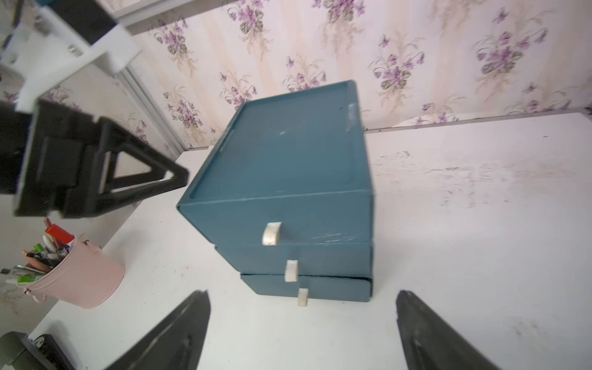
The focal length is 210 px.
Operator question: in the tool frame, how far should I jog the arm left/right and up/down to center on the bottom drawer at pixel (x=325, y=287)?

Right: 3.7cm, down: 15.5cm

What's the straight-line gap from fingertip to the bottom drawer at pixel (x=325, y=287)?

Approx. 20.7cm

